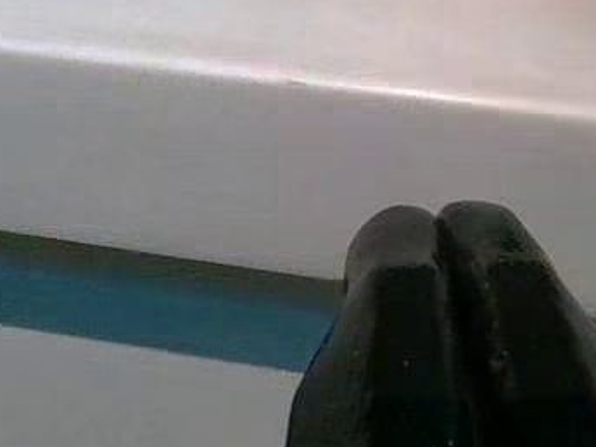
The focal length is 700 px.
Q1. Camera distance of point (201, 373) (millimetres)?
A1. 173 millimetres

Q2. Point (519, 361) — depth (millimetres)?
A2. 64 millimetres

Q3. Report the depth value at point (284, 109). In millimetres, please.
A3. 120 millimetres

